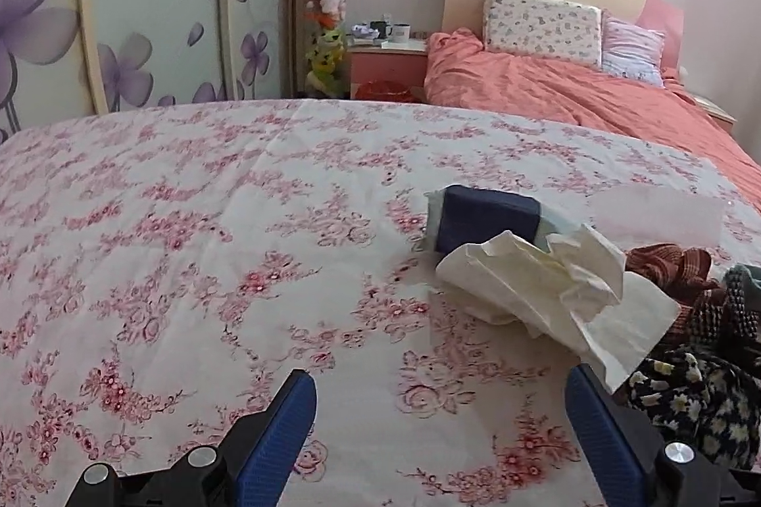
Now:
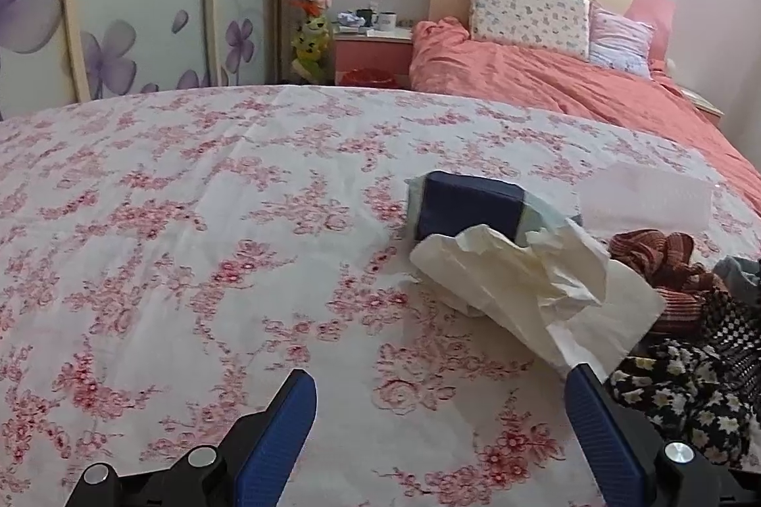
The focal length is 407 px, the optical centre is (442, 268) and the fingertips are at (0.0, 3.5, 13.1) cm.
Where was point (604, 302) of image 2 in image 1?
[620, 302]
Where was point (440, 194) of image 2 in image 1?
[458, 208]
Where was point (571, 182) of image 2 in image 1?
[585, 194]
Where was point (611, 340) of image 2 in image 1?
[630, 342]
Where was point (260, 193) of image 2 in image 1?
[283, 205]
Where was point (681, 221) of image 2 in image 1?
[693, 232]
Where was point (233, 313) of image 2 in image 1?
[260, 322]
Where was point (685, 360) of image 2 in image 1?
[700, 367]
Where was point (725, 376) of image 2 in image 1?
[737, 385]
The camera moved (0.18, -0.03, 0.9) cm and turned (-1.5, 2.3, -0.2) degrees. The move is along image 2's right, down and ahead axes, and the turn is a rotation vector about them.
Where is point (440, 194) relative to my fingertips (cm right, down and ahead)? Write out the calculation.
Same point in image 1: (458, 208)
Lens distortion: small
Corrected for the turn = (458, 208) rotated by (1.5, -2.3, 0.2) degrees = (442, 197)
Disparity in y = 197 - 194 = 3 px, too small to triangulate
Estimated depth ~ 22.9 cm
Right of the camera = (x - centre x) * depth / focal length = (440 - 442) * 22.9 / 407 = -0.1 cm
Down from the camera = (y - centre y) * depth / focal length = (194 - 268) * 22.9 / 407 = -4.2 cm
Offset = (right, down, depth) - fingertips = (-0.1, -4.2, 22.9) - (0.0, 3.5, 13.1) = (-0.1, -7.7, 9.8) cm
Between the fingers? no
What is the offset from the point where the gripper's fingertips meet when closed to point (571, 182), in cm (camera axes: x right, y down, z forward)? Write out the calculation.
Same point in image 1: (585, 194)
Lens distortion: small
Corrected for the turn = (585, 194) rotated by (1.5, -2.3, 0.2) degrees = (568, 184)
Disparity in x = 568 - 571 = -3 px, too small to triangulate
Estimated depth ~ 33.3 cm
Right of the camera ~ 11.1 cm
Down from the camera ~ -7.4 cm
Offset = (right, down, depth) - fingertips = (11.1, -7.4, 33.3) - (0.0, 3.5, 13.1) = (11.1, -10.9, 20.2) cm
Between the fingers? no
